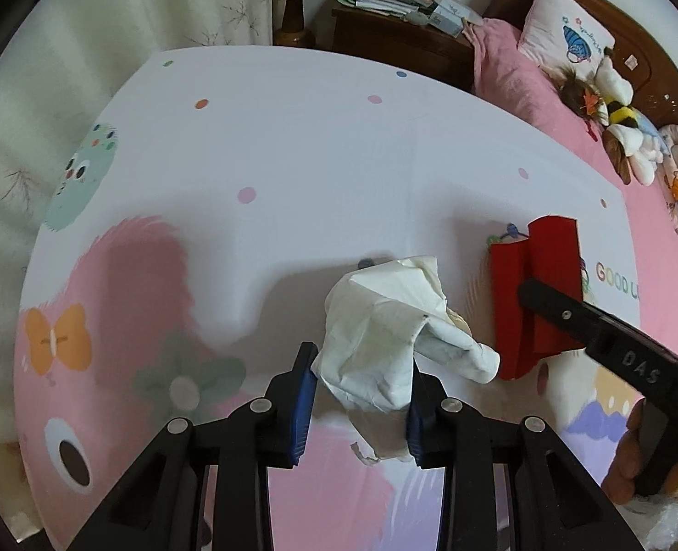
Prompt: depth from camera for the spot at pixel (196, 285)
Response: 15.5 cm.

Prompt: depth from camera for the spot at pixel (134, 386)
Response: 13.5 cm.

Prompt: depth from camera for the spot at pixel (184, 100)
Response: 19.3 cm.

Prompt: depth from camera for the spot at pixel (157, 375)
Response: 13.8 cm.

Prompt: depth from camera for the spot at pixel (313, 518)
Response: 12.4 cm.

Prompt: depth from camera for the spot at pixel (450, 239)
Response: 17.8 cm.

